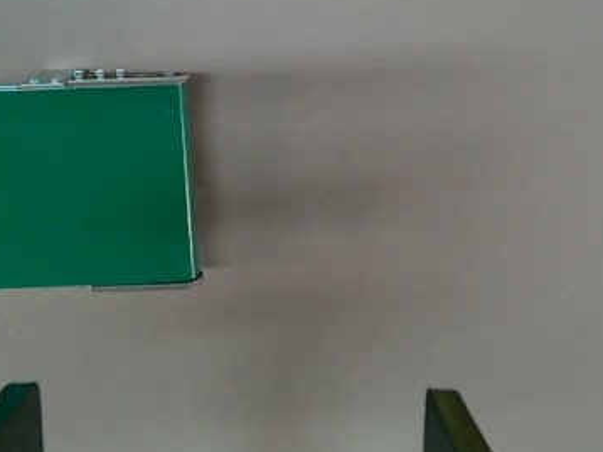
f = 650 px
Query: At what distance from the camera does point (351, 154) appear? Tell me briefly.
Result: Point (351, 154) sits about 53.1 centimetres away.
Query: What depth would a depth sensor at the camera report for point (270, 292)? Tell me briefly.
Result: Depth: 57.7 centimetres.
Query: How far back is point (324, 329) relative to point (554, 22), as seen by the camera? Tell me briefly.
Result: 9.6 centimetres more distance.
